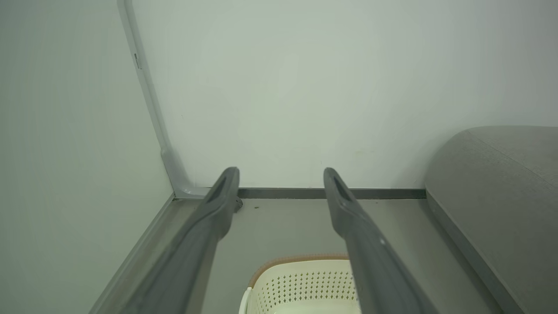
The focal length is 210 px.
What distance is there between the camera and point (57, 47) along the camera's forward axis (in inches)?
13.59

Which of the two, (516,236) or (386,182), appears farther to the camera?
(386,182)

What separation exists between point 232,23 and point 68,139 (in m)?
0.441

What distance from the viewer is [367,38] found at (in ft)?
1.752

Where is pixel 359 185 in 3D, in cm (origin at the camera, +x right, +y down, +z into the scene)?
(29.9, 6.8, 80.0)

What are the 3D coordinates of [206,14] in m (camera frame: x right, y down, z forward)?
(-0.184, -0.383, 0.513)

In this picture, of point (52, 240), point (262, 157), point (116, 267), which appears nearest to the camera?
point (52, 240)

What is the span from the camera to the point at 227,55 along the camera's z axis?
56.5 centimetres

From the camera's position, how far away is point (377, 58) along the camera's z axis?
0.559 m

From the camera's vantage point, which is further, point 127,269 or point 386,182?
point 386,182

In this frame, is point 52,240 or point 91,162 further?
point 91,162

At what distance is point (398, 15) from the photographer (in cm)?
50.2

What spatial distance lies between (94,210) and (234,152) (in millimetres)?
407

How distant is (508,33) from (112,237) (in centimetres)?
111.4

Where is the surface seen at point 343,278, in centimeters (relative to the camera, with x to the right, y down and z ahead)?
(14.7, 25.6, 48.8)

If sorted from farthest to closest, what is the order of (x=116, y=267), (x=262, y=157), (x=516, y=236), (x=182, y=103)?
(x=262, y=157) > (x=182, y=103) > (x=116, y=267) > (x=516, y=236)

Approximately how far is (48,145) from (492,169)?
0.922 metres

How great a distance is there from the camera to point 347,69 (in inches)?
22.72

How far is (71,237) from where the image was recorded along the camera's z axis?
1.263 feet

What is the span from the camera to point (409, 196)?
811 millimetres

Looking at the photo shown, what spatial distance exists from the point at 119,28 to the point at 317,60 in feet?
1.630

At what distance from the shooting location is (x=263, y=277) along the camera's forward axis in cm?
44.4

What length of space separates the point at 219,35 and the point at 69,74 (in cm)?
33.4
